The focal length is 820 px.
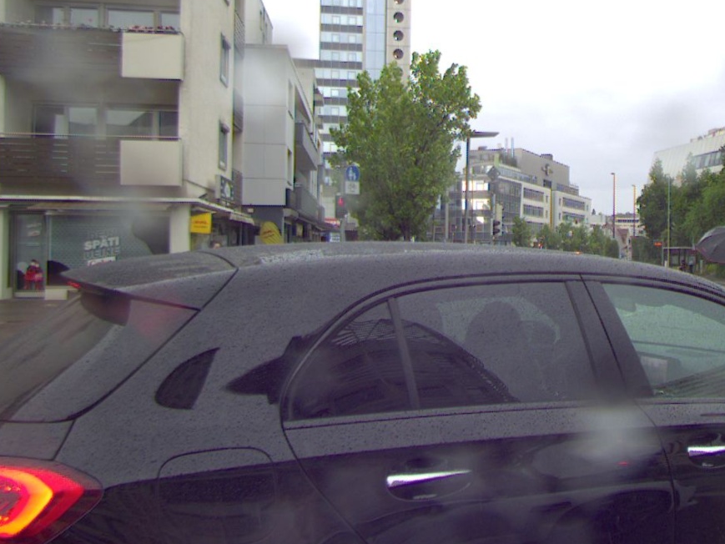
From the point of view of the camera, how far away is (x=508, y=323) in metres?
3.15

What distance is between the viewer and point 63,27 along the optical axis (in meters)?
22.5

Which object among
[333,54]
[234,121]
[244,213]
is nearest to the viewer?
[333,54]

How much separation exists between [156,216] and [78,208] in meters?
1.97

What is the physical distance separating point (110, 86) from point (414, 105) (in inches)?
424

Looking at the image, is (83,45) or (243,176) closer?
(83,45)

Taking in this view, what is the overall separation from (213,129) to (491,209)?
32.8 feet

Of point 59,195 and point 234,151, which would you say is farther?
point 234,151

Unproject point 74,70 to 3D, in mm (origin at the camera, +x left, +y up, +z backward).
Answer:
(7713, 5279, -23370)

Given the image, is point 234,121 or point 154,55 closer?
point 154,55

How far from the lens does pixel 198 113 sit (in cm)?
2479

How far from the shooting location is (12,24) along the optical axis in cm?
2247

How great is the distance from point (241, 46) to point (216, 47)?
5.50 metres

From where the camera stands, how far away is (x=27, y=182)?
2308 centimetres

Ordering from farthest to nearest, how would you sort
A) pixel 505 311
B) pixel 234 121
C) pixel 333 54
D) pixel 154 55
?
pixel 234 121
pixel 154 55
pixel 333 54
pixel 505 311

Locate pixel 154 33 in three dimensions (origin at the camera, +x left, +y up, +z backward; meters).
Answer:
(5.42, 6.10, -22.52)

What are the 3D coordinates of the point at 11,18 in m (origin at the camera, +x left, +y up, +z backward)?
(9.05, 6.39, -22.63)

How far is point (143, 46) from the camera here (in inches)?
886

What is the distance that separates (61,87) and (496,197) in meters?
14.4

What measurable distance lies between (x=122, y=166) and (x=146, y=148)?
78 centimetres

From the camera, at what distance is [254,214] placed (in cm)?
2938

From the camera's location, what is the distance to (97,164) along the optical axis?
22.6 metres

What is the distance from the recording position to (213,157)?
27.3 metres
